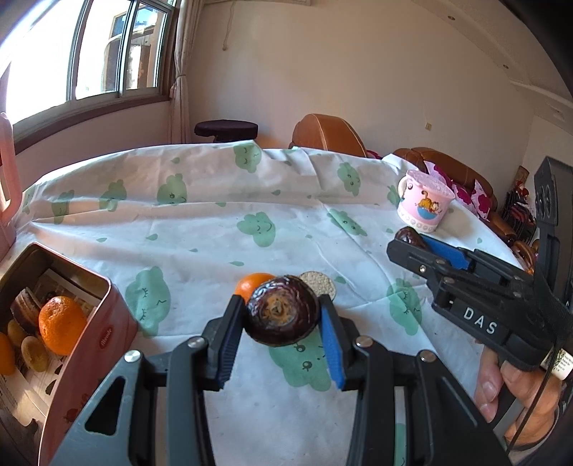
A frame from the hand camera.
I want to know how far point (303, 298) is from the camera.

~107 millimeters

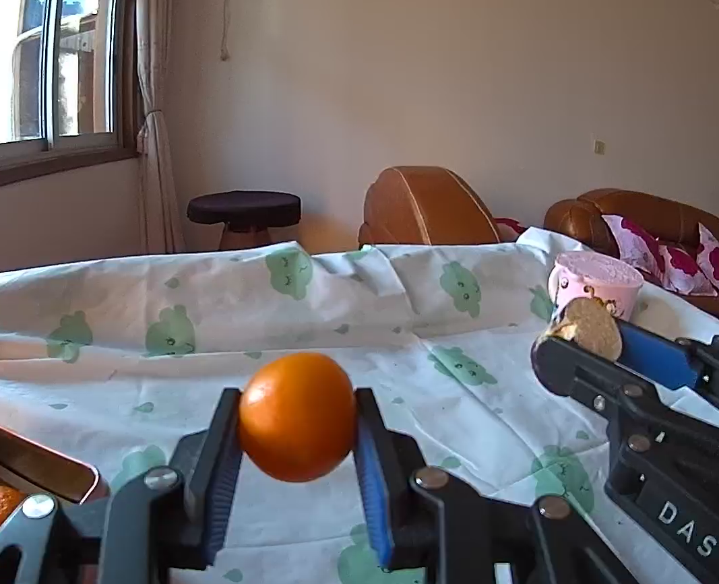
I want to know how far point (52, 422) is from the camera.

~205 millimeters

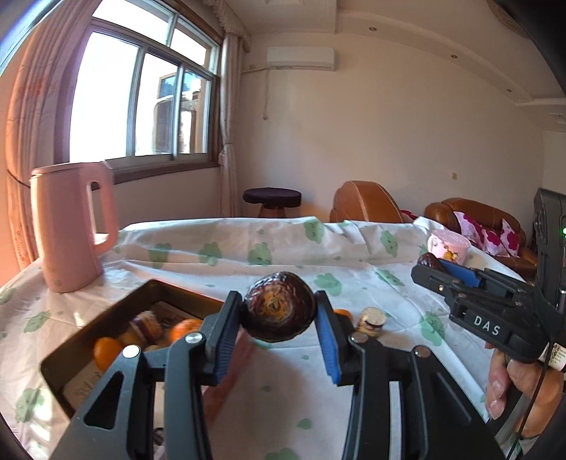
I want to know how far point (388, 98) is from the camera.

~1878 millimeters

